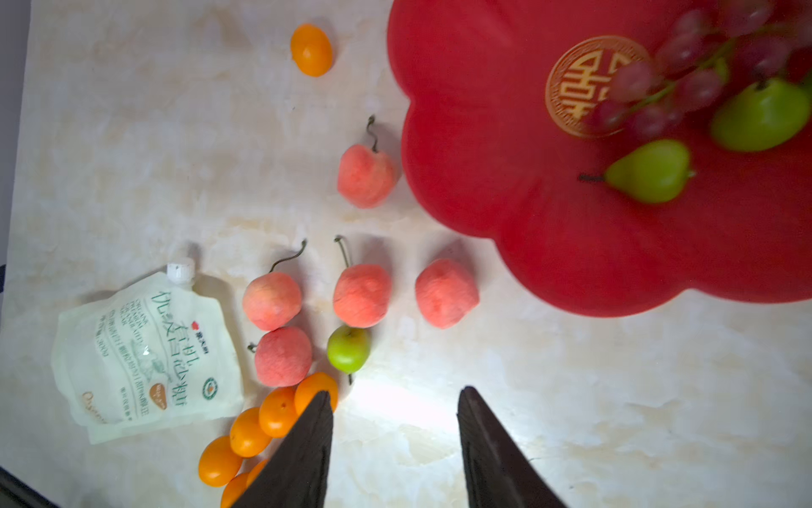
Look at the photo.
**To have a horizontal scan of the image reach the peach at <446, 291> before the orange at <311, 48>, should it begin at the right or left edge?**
right

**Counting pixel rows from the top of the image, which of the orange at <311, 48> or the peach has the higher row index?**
the peach

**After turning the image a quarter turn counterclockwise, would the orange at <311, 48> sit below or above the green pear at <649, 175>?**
below

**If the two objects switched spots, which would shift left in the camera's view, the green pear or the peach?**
the green pear

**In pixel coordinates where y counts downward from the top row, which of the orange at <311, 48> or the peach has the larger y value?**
the peach

